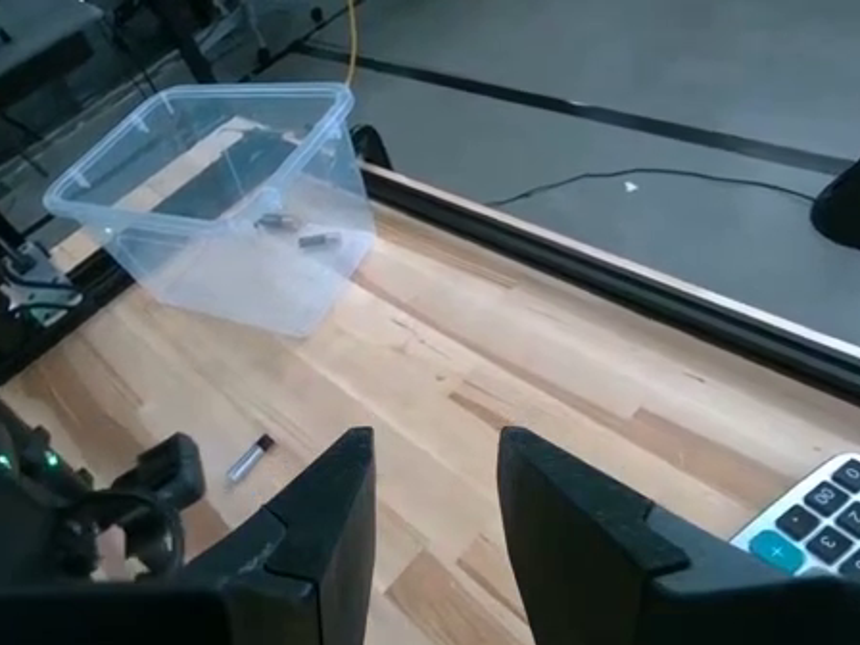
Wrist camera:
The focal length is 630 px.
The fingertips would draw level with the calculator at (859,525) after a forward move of 6.8 in.
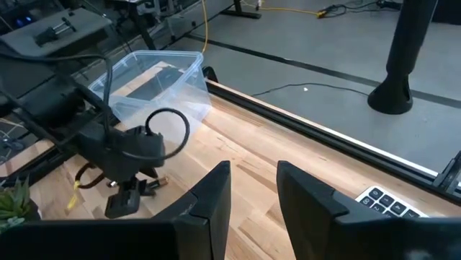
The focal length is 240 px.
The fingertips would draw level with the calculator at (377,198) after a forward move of 8.1 in.
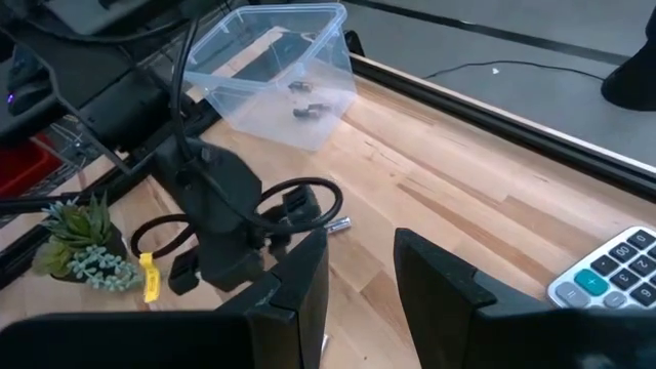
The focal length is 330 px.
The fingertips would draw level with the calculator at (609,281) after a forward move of 6.0 in.
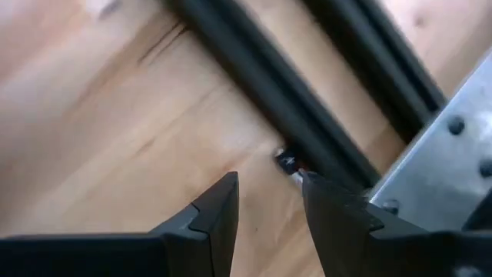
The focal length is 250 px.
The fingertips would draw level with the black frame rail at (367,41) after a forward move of 1.2 in.
